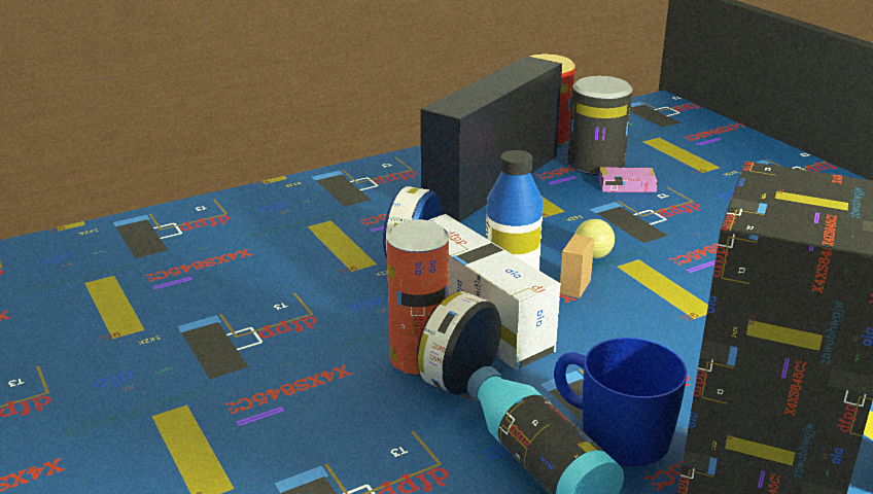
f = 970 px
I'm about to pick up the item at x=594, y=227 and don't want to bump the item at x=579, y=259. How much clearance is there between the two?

3 cm.

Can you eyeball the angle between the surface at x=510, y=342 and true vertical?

0 degrees.

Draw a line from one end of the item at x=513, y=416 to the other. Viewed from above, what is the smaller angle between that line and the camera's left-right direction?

59 degrees.

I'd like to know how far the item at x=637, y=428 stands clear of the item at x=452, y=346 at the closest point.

7 cm.

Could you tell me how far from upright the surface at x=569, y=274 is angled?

0 degrees.

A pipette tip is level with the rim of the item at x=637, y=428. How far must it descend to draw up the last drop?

7 cm.

